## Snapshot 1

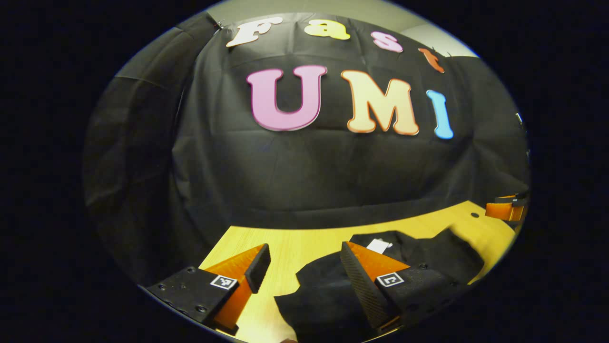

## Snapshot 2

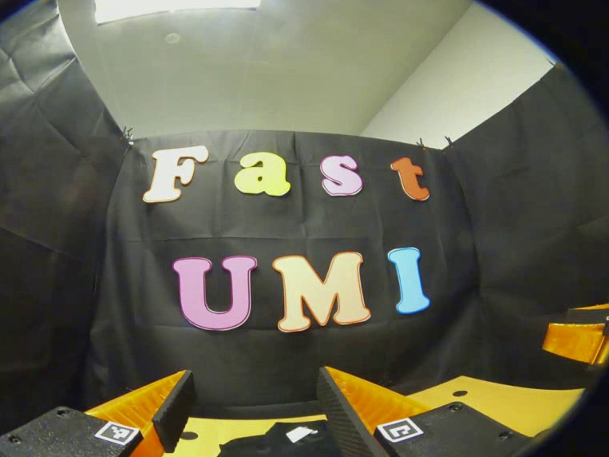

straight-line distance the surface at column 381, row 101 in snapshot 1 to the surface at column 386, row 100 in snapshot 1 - 2.9 cm.
